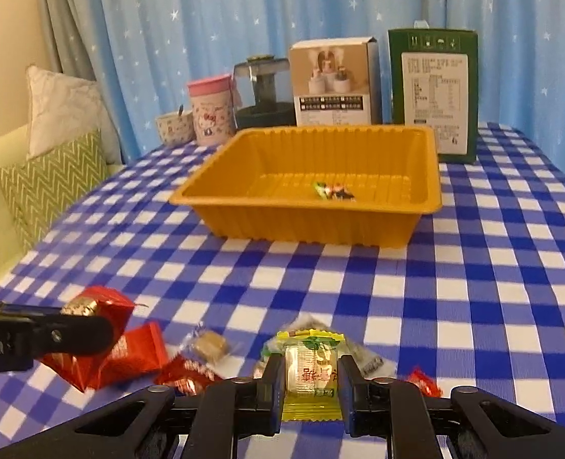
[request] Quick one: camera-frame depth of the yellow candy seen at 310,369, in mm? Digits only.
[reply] 131
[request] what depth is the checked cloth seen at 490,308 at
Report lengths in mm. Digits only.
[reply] 272
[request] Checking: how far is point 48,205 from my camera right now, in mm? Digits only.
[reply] 1137
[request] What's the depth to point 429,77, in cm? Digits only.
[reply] 47.2
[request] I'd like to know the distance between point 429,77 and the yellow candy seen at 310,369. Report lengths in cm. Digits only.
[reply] 47.3
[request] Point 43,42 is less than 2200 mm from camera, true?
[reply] yes
